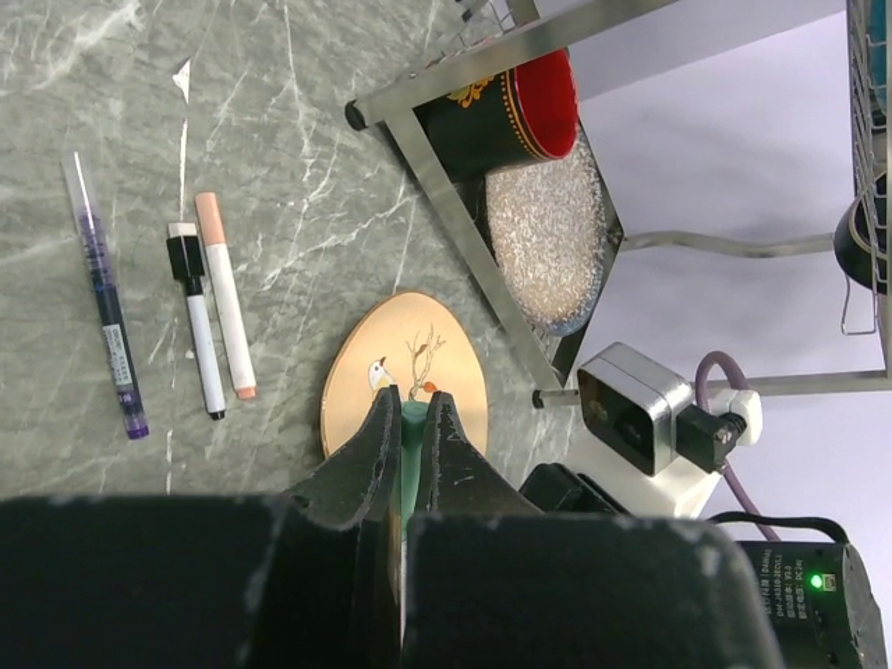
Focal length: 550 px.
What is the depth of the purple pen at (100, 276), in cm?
27.2
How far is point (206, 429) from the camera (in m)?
0.31
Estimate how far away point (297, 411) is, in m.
0.36
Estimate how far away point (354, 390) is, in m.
0.39
